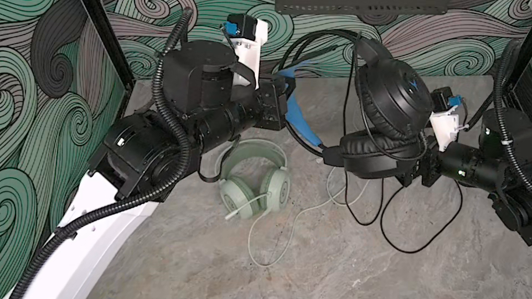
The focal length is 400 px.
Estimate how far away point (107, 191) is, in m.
0.382
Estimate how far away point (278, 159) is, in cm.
99.7
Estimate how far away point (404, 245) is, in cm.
91.1
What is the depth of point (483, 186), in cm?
58.8
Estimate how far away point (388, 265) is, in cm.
87.8
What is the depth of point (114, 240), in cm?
39.6
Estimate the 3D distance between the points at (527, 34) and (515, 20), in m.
0.062
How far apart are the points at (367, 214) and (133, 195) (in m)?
0.681
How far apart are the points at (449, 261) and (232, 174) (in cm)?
55.0
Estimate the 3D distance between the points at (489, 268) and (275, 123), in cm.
65.2
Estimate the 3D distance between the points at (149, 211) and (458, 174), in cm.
43.9
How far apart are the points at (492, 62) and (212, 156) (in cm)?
90.0
